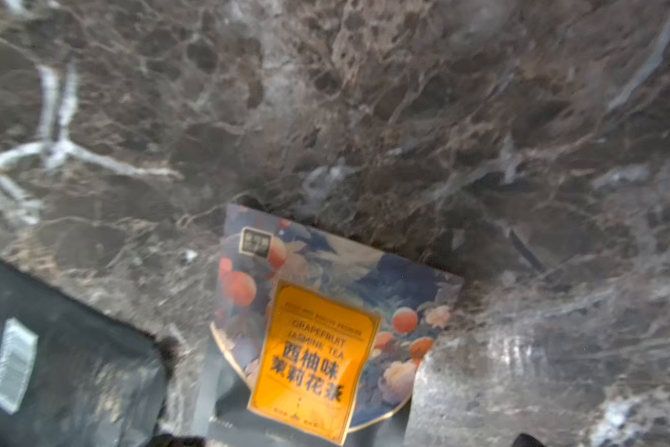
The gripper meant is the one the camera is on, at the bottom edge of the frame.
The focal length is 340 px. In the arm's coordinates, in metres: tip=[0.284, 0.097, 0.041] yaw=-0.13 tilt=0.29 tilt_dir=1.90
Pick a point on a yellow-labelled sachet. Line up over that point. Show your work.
Yellow-labelled sachet: pixel (319, 342)
Where the gripper would land: (352, 382)
Gap right in the picture ≈ -0.012 m
Gap up in the picture ≈ 0.014 m
Picture right, in the arm's axes = (cos(yaw), sin(yaw)) = (cos(-0.13), sin(-0.13)) = (0.992, -0.130)
Picture up, in the arm's axes = (-sin(yaw), cos(yaw)) = (0.130, 0.992)
Move = gap right × picture right + gap up × picture up = -0.012 × (0.992, -0.130) + 0.014 × (0.130, 0.992) = (-0.010, 0.015) m
Goal = tip + move = (0.284, 0.097) + (-0.010, 0.015) = (0.274, 0.112) m
Distance to move = √((-0.010)² + 0.015²) = 0.018 m
Lined up already (within 0.02 m)? 0.018 < 0.02, so yes
